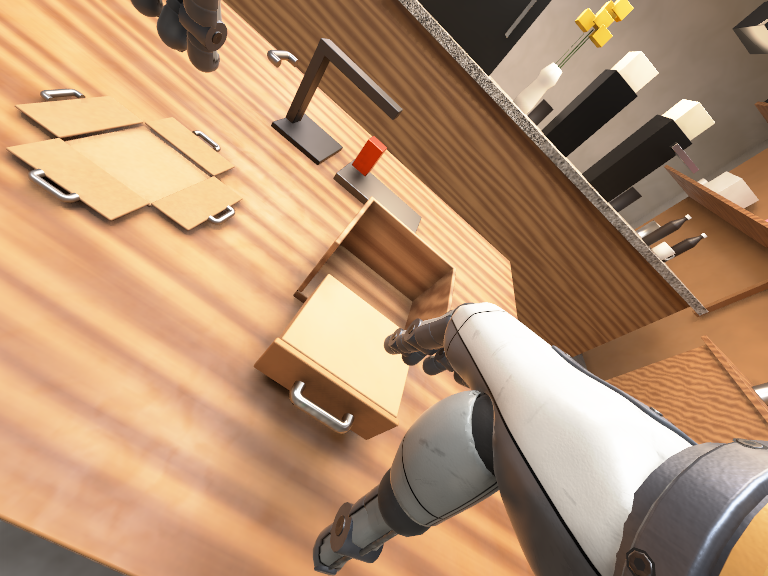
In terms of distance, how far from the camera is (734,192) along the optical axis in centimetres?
268.9

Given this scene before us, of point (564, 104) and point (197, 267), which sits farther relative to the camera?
point (564, 104)

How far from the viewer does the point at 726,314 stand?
241.1 cm

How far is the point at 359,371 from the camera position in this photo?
1.056ft

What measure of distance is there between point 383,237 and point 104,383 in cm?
37.2

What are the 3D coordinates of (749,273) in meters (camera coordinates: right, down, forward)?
(2.937, -0.116, 2.463)

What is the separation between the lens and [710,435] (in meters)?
1.649

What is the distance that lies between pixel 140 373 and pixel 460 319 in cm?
29.5

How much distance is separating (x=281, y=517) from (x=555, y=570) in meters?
0.293

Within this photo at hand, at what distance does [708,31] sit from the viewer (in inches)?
126.54

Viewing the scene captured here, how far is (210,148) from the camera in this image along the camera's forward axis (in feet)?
1.559

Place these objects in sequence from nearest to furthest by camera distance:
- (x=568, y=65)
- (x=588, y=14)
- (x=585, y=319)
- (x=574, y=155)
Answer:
1. (x=588, y=14)
2. (x=585, y=319)
3. (x=568, y=65)
4. (x=574, y=155)

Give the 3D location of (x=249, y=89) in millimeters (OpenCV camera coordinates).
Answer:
(-292, -430, 665)

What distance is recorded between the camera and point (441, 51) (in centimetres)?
159.6

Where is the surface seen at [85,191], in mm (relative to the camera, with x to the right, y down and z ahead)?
(-316, -102, 324)

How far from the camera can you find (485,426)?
3.41 inches

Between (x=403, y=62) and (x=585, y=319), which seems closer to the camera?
(x=403, y=62)

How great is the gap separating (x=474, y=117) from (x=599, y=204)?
873mm

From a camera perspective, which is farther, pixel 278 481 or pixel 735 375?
pixel 735 375

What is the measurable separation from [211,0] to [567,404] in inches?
7.81

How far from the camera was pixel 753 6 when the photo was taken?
9.995 ft

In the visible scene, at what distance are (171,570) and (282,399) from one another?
0.147 m

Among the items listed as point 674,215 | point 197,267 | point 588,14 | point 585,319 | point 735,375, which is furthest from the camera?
point 674,215
